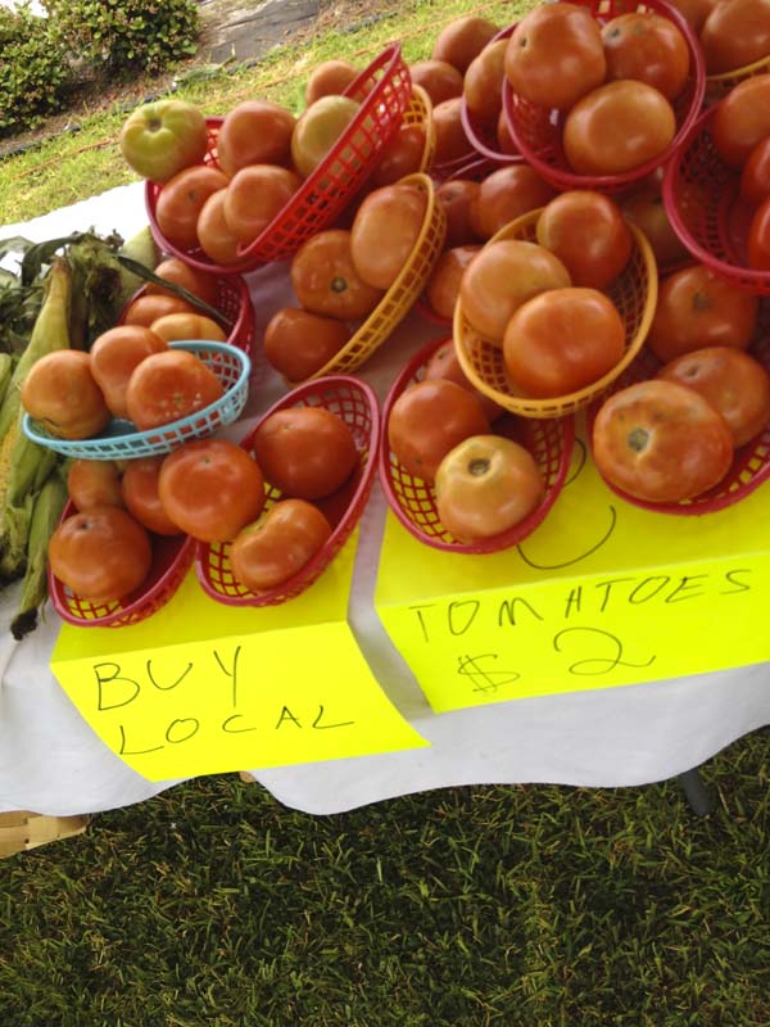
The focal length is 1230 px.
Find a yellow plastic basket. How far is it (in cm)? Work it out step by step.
Location: (624, 298)
Opposite edges: (475, 385), (655, 272)
Span in the image = sqrt((655 - 475)^2 + (385 - 272)^2) = 213 px
Real span: about 17.8 cm
Depth = focal length * real span / span in the image = 1230 * 17.8 / 213 = 102.8 cm
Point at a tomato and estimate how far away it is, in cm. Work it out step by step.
Location: (661, 442)
Opposite edges: (593, 426), (732, 458)
Span in the image = sqrt((732 - 593)^2 + (458 - 426)^2) = 143 px
Real span: about 10.7 cm
Depth = focal length * real span / span in the image = 1230 * 10.7 / 143 = 92.0 cm
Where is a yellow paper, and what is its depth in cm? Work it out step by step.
Location: (231, 684)
Opposite edges: (59, 682), (377, 684)
Span in the image = sqrt((377 - 59)^2 + (684 - 682)^2) = 318 px
Real span: about 28.2 cm
Depth = focal length * real span / span in the image = 1230 * 28.2 / 318 = 109.1 cm
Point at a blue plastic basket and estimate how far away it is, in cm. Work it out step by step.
Location: (172, 431)
Opposite edges: (57, 452), (249, 372)
Span in the image = sqrt((249 - 57)^2 + (452 - 372)^2) = 208 px
Real span: about 18.1 cm
Depth = focal length * real span / span in the image = 1230 * 18.1 / 208 = 107.0 cm
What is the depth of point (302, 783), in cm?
127.2
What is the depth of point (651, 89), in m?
1.010
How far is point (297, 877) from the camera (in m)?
1.555
